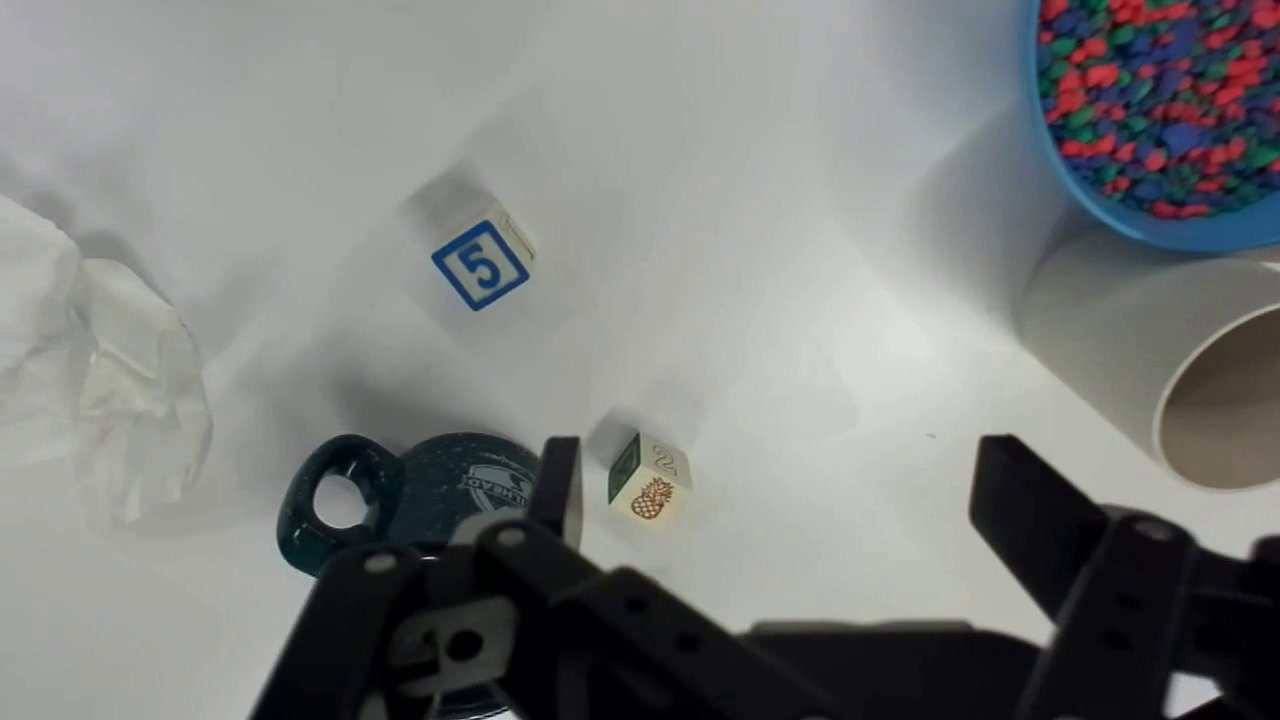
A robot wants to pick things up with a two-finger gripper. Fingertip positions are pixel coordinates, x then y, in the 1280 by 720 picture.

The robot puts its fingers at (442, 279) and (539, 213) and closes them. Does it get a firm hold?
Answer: Yes

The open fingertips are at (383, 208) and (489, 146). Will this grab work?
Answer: No

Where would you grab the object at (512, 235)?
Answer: [[441, 183], [533, 305]]

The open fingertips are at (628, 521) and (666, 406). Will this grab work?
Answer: Yes

